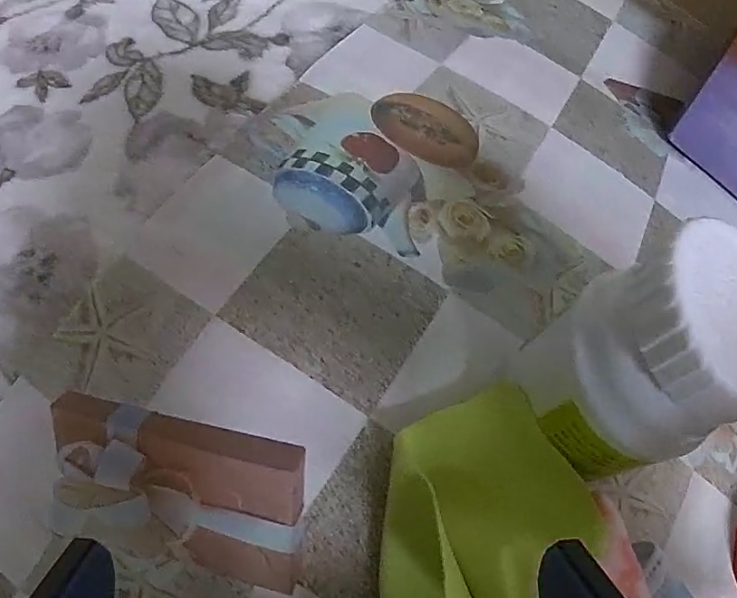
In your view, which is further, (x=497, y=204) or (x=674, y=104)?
(x=674, y=104)

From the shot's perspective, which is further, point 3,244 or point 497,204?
point 497,204

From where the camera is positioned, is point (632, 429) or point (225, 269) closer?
point (632, 429)

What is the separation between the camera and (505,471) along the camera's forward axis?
16.0 cm

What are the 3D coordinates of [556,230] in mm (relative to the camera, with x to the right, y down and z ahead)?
(85, -33, 242)

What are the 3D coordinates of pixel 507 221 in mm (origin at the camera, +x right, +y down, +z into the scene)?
(61, -35, 239)

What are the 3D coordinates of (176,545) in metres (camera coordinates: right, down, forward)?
(-0.062, 0.079, 0.160)

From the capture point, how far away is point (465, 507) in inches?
5.95

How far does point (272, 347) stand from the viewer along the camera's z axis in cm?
19.6

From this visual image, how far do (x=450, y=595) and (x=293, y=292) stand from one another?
0.12m

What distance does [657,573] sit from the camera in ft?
0.58

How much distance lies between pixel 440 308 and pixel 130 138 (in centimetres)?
15.6

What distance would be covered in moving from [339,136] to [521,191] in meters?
0.09

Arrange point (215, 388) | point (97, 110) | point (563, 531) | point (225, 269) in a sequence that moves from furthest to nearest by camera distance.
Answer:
point (97, 110)
point (225, 269)
point (215, 388)
point (563, 531)

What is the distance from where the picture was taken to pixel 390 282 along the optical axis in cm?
21.5

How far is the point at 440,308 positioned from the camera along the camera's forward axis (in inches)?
8.42

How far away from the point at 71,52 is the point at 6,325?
6.50 inches

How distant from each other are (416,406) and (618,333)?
85 mm

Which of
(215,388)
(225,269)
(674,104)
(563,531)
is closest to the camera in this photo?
(563,531)

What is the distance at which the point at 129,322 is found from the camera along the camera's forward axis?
191 mm

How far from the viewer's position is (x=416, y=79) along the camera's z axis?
0.891 ft

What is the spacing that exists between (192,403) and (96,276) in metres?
0.07

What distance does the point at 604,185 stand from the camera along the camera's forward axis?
26.2cm
